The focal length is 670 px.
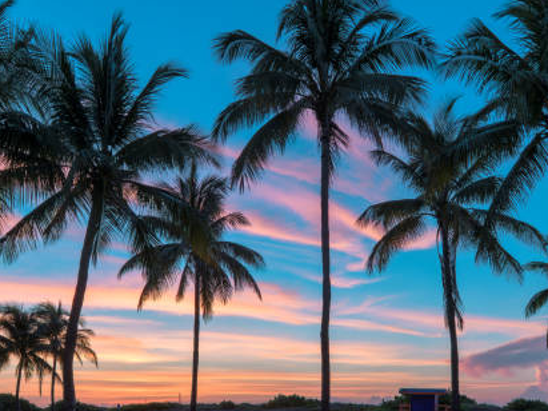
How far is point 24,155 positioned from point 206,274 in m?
10.7

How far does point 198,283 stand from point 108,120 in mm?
10372

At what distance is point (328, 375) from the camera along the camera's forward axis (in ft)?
52.3

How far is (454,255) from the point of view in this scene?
21858mm

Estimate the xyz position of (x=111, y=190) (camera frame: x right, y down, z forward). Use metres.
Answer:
(-4.47, -0.43, 18.63)

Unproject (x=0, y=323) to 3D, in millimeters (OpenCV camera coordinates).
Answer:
(-18282, 7880, 45880)

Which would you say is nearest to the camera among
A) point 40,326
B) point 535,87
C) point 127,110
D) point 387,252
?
point 535,87

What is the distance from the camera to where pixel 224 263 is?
27.0 metres

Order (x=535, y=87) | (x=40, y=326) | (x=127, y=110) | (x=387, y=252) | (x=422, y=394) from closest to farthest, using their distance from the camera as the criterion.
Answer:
(x=535, y=87) < (x=127, y=110) < (x=387, y=252) < (x=422, y=394) < (x=40, y=326)

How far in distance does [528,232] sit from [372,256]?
17.4 feet

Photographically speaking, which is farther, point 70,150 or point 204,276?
point 204,276

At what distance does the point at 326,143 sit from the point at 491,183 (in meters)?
6.43

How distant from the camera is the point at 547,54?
16.0 meters

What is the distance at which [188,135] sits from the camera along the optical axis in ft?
61.1

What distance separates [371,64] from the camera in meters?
18.0

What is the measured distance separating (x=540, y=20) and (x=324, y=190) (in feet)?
22.5

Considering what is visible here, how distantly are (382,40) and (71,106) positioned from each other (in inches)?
334

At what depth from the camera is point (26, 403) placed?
5846 centimetres

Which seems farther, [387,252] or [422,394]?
[422,394]

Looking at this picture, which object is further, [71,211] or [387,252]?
[387,252]

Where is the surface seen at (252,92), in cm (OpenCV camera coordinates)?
(-57, -305, 1806)

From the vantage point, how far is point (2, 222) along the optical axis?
19163 millimetres

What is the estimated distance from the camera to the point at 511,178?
1779 centimetres
